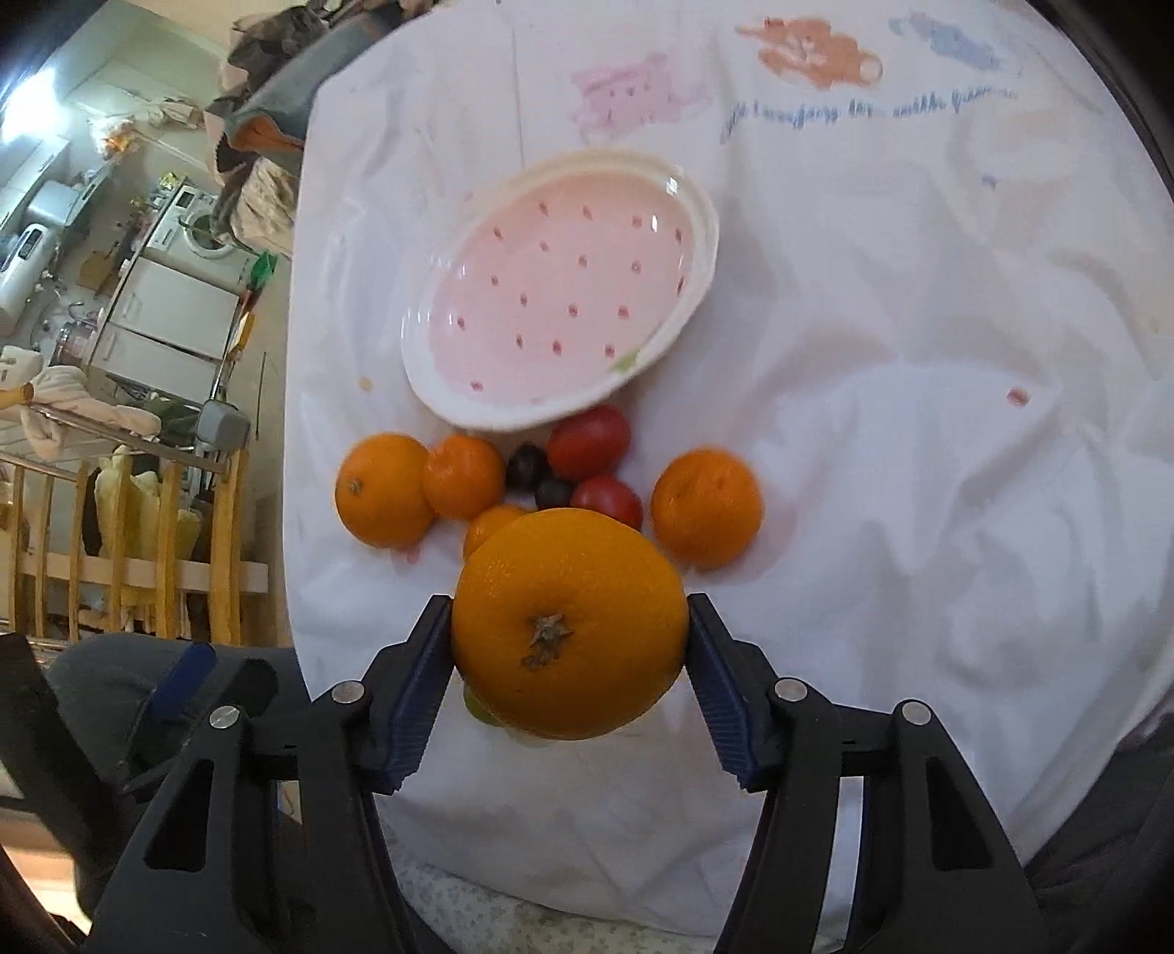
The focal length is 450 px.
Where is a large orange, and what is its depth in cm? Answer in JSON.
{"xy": [569, 610], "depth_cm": 9.6}
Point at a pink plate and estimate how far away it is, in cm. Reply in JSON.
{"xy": [585, 266], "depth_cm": 24.6}
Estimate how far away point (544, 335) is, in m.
0.247
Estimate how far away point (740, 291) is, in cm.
18.9
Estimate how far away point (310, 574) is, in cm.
26.4
